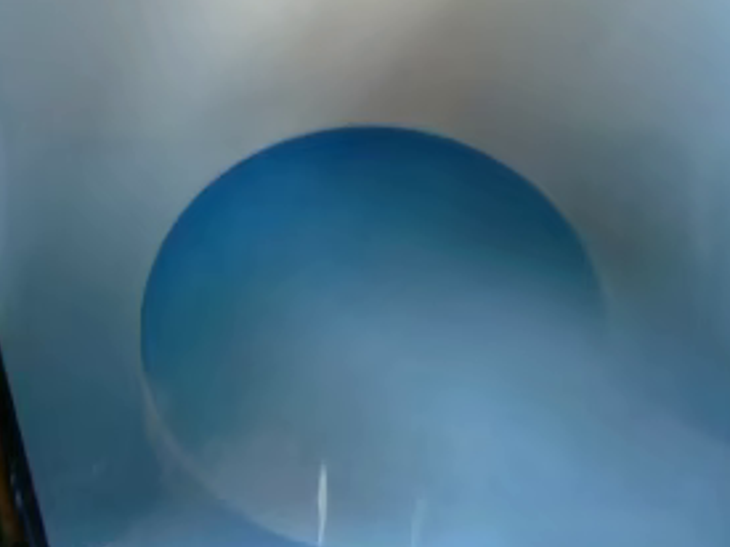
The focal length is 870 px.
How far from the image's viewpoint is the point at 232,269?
83mm

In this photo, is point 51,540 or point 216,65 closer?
point 216,65

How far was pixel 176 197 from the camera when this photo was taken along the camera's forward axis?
0.081 meters

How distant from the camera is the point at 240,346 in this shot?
86 millimetres

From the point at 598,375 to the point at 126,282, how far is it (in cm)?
4.7

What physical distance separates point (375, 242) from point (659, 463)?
38 millimetres

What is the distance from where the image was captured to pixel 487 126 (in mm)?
77

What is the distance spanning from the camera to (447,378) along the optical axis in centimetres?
8.6

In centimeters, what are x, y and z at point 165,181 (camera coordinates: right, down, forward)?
(-1.8, -0.9, 8.0)

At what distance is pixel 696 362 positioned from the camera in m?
0.085

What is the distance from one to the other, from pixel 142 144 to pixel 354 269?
0.023 meters

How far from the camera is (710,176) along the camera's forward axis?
7.7 centimetres

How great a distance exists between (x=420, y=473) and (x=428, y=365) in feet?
0.041

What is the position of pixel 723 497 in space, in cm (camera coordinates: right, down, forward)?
(3.8, 2.4, 9.1)

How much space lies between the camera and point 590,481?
9.0 cm

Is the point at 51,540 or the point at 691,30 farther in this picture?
the point at 51,540

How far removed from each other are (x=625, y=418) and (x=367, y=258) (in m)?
0.031

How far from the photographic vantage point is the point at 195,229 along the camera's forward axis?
8.2 centimetres

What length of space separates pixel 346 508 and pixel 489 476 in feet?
0.050

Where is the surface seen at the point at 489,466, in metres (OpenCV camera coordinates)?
(0.013, 0.020, 0.090)
